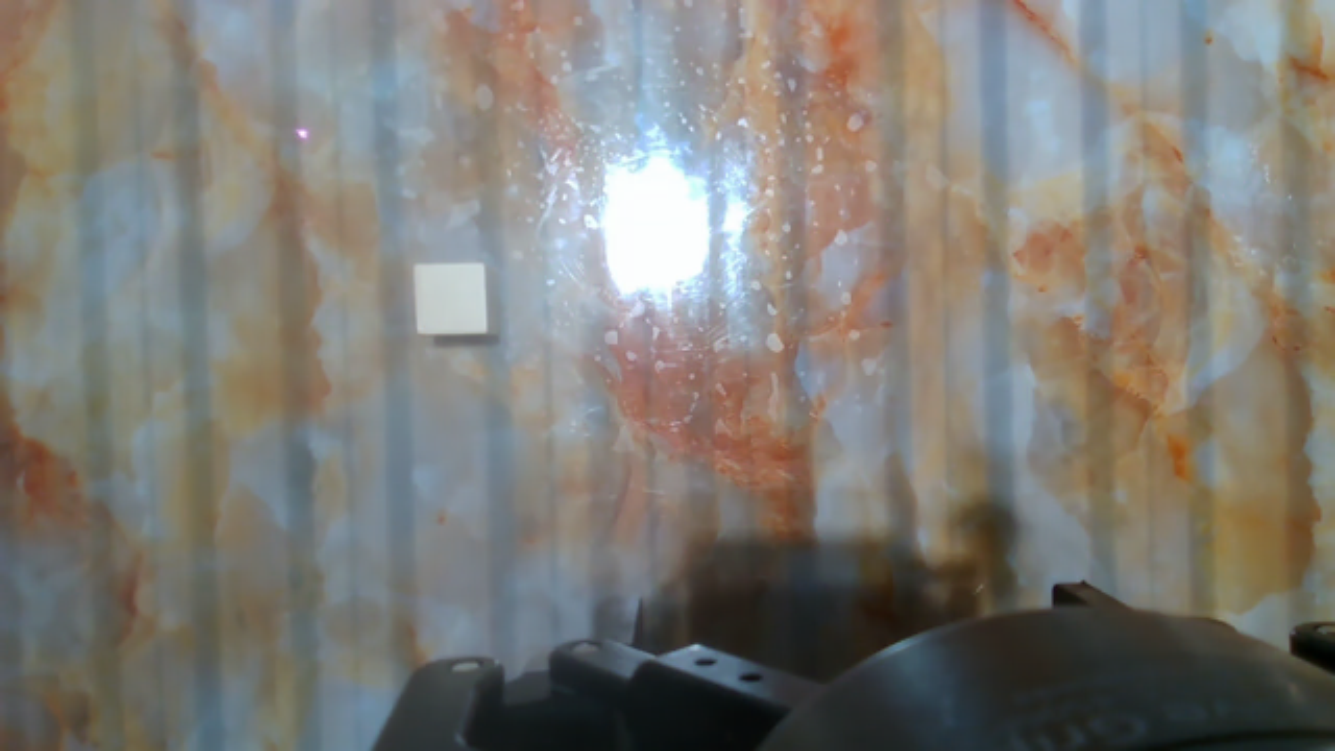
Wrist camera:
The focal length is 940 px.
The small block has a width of 3.0 centimeters.
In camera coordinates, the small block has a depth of 39.9 centimeters.
